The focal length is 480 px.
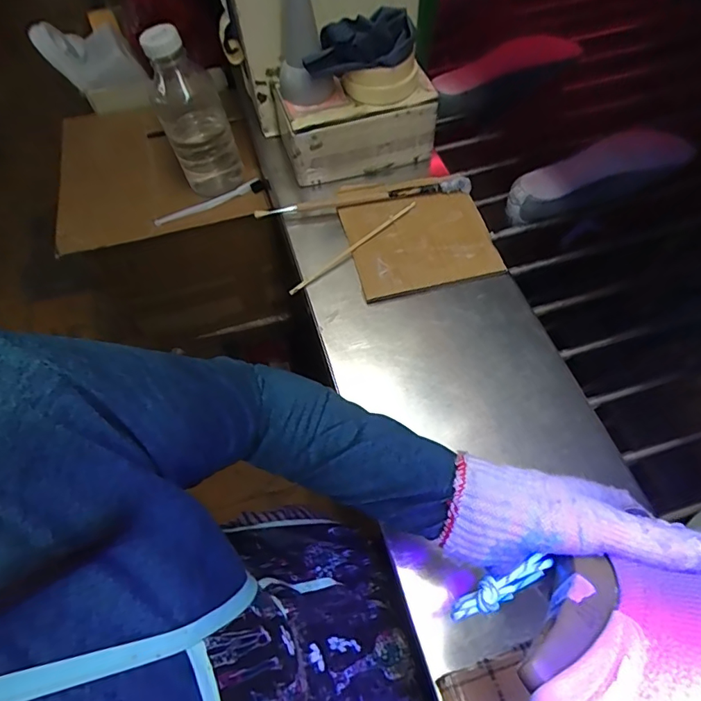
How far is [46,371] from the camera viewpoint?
177 mm

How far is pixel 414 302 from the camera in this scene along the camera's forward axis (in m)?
0.554

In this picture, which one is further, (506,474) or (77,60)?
(77,60)

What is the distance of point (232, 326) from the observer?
3.248 feet

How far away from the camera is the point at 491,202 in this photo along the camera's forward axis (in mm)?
690

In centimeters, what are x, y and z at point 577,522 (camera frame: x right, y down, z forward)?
(12.8, 9.7, 27.2)

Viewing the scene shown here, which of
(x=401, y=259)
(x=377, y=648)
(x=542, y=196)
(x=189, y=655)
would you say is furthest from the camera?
(x=542, y=196)

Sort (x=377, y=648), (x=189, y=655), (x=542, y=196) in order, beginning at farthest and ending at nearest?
(x=542, y=196), (x=377, y=648), (x=189, y=655)

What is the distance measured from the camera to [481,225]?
0.590 metres

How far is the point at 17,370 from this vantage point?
17.0 cm

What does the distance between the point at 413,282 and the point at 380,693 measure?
15.78 inches

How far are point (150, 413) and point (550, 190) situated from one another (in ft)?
1.986

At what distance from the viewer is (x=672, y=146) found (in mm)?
658

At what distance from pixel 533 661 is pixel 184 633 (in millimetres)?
156

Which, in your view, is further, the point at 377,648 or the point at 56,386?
the point at 377,648

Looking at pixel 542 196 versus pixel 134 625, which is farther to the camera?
pixel 542 196

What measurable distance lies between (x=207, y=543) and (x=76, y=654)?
0.262 feet

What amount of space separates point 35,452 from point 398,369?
38.2cm

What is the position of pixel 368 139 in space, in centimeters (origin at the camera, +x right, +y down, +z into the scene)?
(2.4, -27.1, 62.2)

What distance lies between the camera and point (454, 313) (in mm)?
547

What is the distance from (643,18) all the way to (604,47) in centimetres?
25.5

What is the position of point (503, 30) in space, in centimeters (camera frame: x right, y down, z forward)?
(31.6, -66.2, 99.7)

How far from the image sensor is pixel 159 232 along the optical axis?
72.0 cm
